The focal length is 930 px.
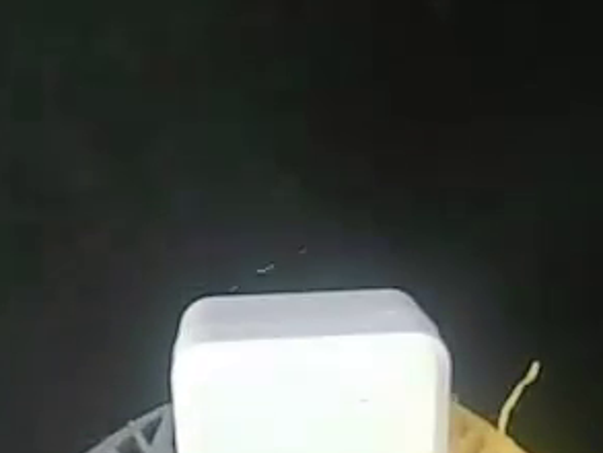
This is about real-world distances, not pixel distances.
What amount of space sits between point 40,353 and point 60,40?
0.063m

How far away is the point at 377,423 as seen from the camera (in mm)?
114

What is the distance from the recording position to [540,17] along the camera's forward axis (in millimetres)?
179

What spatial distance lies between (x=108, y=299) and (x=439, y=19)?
0.281ft

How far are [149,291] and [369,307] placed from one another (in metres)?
0.083

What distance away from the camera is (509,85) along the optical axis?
0.597 ft

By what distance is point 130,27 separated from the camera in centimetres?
18.3

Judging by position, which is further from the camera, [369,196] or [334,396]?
[369,196]

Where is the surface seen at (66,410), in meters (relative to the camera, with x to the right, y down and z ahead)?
(-0.050, 0.039, 0.197)

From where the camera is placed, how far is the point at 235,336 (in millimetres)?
113

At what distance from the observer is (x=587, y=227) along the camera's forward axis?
185mm

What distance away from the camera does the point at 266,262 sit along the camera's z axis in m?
0.190

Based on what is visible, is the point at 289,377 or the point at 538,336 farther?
the point at 538,336

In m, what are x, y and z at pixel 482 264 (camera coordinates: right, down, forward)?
(0.036, 0.008, 0.188)

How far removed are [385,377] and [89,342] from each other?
9.8 cm

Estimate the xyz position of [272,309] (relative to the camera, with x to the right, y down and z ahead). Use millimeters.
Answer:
(-4, 11, 120)

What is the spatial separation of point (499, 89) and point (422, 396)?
8.6 cm

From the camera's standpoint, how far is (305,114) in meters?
0.185

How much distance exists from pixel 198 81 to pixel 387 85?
0.120 ft

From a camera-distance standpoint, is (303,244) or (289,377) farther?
(303,244)

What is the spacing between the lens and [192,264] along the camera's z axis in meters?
0.190
